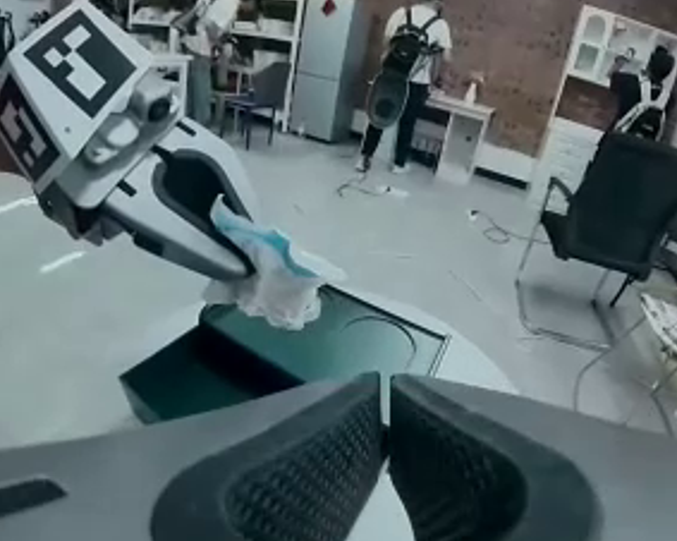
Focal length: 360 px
the camera and the surface at 80,429 more than 2m apart? Yes or no?
=> no
how far away is the surface at 656,22 from the camera in this shot
Use meters. Number only.
=> 2.28
How far off is the surface at 467,240 from whoever took this picture? Use meters. Number only.
=> 2.44
Compare the depth of the surface at 627,298 and the surface at 534,10; which is closer to the camera?
=> surface at 627,298
I want to know how far the surface at 324,113 is from the camera. Use meters. Number only.
=> 3.76
